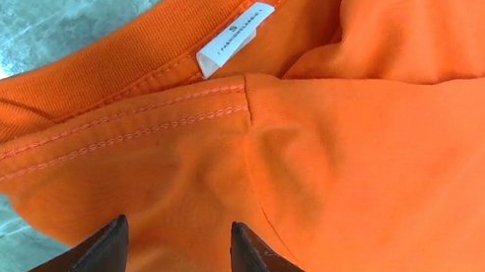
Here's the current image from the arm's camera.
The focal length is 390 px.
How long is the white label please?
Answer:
34 millimeters end to end.
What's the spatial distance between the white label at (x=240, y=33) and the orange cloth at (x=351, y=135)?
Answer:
It's about 68 millimeters.
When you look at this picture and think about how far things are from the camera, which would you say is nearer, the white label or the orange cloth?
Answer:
The white label is closer to the camera.
